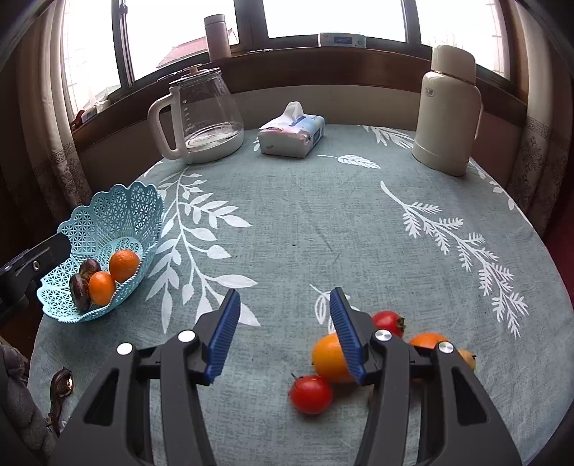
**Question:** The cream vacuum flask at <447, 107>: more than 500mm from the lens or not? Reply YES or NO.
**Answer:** NO.

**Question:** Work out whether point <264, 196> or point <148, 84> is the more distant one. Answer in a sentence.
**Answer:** In terms of distance to the camera, between point <264, 196> and point <148, 84> the larger belongs to point <148, 84>.

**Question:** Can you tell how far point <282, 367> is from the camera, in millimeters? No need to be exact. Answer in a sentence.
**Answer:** Measured from the camera, point <282, 367> is 142mm away.

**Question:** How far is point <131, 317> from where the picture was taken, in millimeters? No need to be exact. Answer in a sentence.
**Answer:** Measured from the camera, point <131, 317> is 173mm away.

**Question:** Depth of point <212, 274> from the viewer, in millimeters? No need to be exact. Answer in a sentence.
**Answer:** Looking through the camera, point <212, 274> is about 210mm away.

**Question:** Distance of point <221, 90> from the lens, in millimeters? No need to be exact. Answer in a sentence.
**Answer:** Point <221, 90> is at a depth of 350mm.

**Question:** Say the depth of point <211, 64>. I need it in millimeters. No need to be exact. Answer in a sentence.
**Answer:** Looking through the camera, point <211, 64> is about 466mm away.

